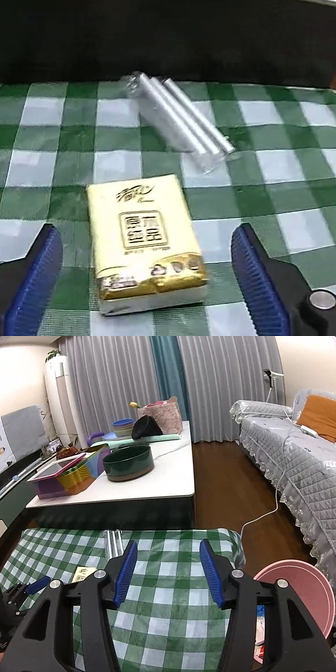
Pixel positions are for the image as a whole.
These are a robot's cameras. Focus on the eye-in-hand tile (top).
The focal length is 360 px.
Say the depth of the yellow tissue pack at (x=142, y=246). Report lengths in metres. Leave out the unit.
0.172
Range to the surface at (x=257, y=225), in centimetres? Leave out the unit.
22.1
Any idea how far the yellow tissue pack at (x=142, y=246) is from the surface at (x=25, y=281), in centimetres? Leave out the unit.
9.5
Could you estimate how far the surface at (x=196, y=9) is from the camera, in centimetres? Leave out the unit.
26.9
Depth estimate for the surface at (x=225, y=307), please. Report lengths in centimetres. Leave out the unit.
18.2
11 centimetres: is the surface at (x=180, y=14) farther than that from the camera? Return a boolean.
true
